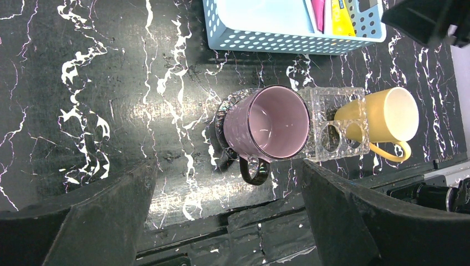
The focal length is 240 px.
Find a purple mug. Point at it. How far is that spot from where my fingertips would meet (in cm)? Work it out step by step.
Where the fingertips would meet: at (226, 163), depth ≈ 14.9 cm
Purple mug: at (266, 123), depth ≈ 37.3 cm
Forward = object depth - fingertip depth = 37.3 - 14.9 = 22.4 cm
Right of the fingertips ≈ 5.9 cm
Down from the fingertips ≈ -3.6 cm
Straight-line distance = sqrt(forward^2 + right^2 + down^2) = sqrt(22.4^2 + 5.9^2 + (-3.6)^2) = 23.4 cm
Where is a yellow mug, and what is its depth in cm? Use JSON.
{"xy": [391, 103], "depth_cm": 34.9}
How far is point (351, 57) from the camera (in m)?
0.47
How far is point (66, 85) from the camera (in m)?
0.28
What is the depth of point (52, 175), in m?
0.27
